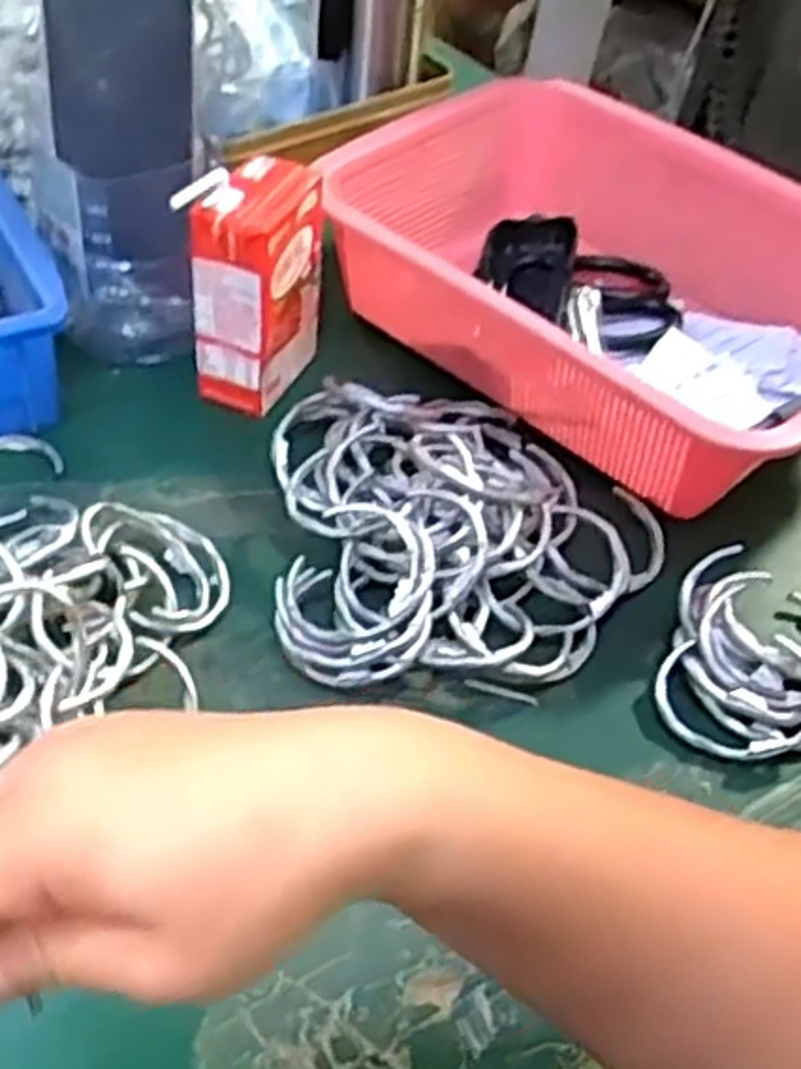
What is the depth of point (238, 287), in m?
0.53
